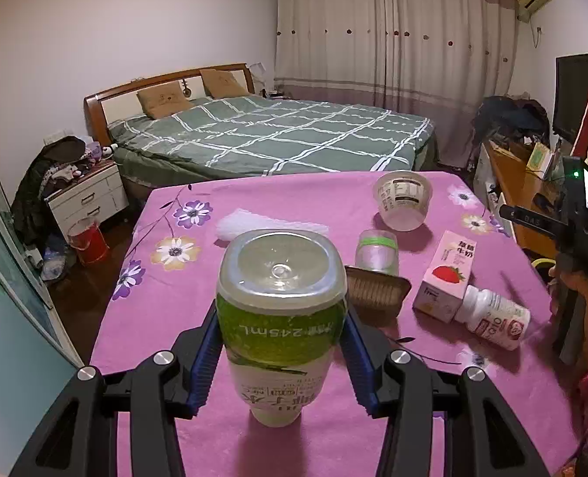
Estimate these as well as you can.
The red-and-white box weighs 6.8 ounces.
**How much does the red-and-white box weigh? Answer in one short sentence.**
The red-and-white box weighs 6.8 ounces.

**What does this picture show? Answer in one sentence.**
A black gripper holds a green-and-white container above a pink flowered surface with several other items on it, in a room with a bed.

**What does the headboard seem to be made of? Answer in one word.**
Wood

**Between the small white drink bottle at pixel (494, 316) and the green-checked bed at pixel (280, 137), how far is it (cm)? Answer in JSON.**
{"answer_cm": 139}

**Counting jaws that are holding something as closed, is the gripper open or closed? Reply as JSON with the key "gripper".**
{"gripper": "closed"}

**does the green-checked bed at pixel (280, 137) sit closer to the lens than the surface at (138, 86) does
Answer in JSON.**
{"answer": true}

